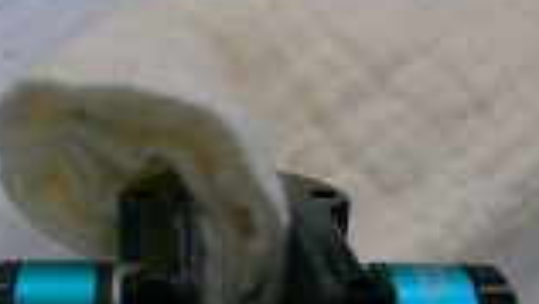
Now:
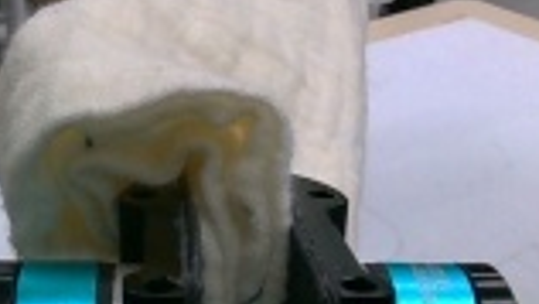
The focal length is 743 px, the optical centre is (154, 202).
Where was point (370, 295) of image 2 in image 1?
on the gripper
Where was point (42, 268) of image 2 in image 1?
on the gripper
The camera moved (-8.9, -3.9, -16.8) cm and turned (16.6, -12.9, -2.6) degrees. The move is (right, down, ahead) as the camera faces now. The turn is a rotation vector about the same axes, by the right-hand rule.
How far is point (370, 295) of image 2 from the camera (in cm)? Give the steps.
Match in image 1: it moves with the camera, so can't triangulate
Depth ≈ 7.8 cm
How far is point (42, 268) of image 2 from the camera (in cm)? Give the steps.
Match in image 1: it moves with the camera, so can't triangulate
Depth ≈ 8.7 cm
